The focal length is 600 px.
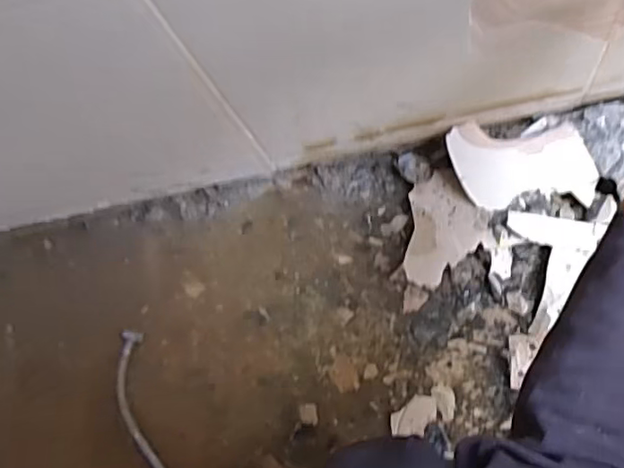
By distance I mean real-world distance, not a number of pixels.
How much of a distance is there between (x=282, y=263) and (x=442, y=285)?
0.603 ft

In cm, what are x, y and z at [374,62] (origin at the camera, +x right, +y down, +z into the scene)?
(5.2, -13.7, 49.9)

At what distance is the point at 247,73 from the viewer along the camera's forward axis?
1.608 feet

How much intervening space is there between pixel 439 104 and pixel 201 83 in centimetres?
22.2

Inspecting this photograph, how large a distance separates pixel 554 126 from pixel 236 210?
366mm

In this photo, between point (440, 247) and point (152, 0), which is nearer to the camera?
point (152, 0)

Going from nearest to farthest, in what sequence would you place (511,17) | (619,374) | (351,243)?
(619,374)
(511,17)
(351,243)

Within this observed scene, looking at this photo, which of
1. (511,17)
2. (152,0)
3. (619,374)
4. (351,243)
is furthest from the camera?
(351,243)

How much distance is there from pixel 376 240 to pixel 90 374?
0.355m

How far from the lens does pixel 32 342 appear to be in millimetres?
715

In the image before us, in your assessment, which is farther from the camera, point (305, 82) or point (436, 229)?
point (436, 229)

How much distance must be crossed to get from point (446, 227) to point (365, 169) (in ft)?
0.386

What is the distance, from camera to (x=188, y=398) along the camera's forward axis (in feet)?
2.184

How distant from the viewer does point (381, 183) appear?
685mm

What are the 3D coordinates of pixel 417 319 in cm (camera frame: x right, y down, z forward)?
(11.6, 9.4, 64.3)

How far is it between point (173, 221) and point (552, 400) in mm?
524

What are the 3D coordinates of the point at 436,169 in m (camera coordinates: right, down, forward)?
(0.139, -0.070, 0.662)

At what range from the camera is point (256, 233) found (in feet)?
2.327

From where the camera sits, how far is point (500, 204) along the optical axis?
622 mm

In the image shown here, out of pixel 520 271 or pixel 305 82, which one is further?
pixel 520 271

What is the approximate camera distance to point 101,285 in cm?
72.6

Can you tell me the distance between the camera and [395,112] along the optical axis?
0.584 meters

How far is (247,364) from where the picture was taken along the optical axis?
2.209ft
